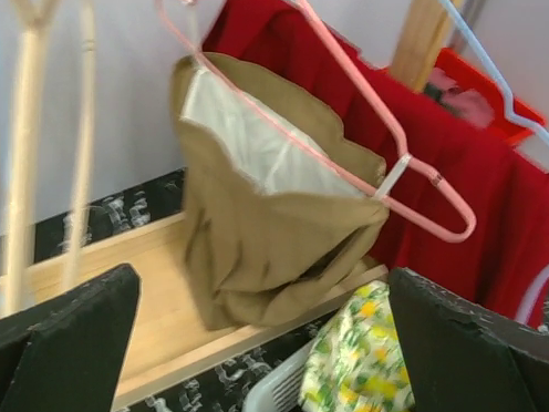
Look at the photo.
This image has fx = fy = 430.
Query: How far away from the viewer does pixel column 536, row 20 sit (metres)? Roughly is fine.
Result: 0.81m.
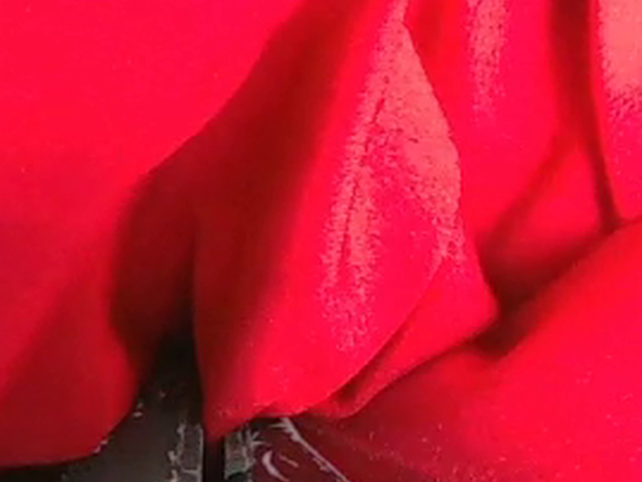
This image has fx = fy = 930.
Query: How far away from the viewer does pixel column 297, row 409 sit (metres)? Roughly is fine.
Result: 0.12m.
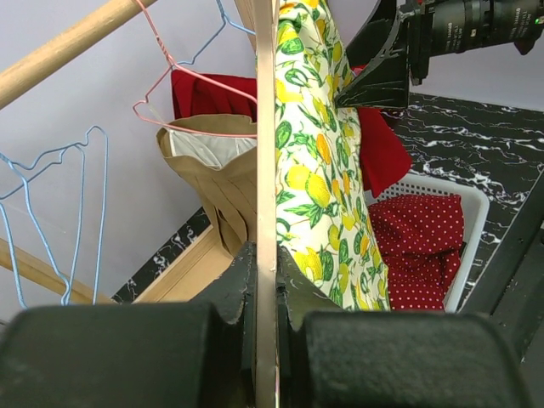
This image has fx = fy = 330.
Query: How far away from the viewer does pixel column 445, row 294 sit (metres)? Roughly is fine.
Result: 0.52m.
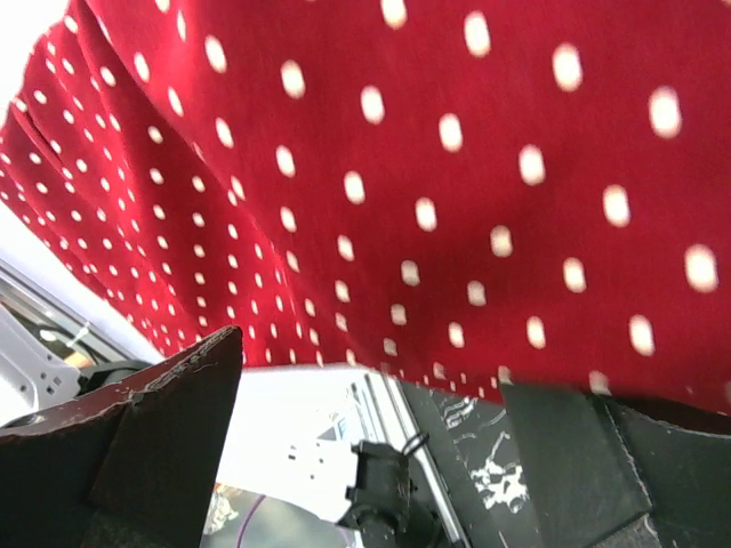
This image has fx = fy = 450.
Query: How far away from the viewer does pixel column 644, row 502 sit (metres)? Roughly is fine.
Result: 0.07m.
